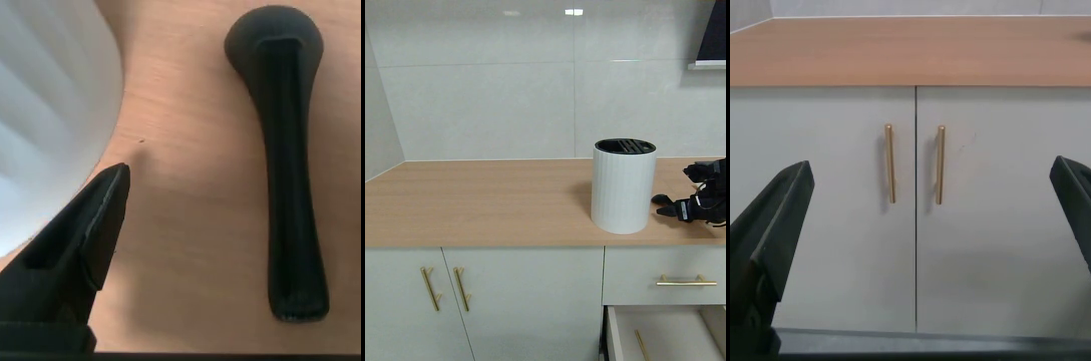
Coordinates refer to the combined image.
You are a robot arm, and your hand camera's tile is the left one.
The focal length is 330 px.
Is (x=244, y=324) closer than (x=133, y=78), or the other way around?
(x=244, y=324)

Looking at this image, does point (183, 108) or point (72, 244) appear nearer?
point (72, 244)

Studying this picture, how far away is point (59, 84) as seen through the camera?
128 mm

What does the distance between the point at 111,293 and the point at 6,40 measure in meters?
0.10

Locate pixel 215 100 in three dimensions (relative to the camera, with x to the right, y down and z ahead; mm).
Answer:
(18, -40, 161)

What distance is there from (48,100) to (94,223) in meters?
0.06

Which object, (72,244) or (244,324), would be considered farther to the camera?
(244,324)

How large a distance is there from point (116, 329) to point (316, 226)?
8.8 centimetres

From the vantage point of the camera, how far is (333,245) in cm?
12.4

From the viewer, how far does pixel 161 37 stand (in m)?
0.18

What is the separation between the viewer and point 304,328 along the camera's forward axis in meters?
0.12

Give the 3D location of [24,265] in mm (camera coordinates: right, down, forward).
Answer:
(-36, 20, 83)

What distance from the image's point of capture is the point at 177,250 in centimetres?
13.7

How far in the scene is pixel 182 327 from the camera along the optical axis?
0.12m

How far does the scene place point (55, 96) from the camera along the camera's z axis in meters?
0.13

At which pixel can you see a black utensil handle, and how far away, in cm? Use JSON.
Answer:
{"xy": [280, 172], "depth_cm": 12.8}

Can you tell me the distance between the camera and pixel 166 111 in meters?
0.16

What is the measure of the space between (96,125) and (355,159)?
0.12 m
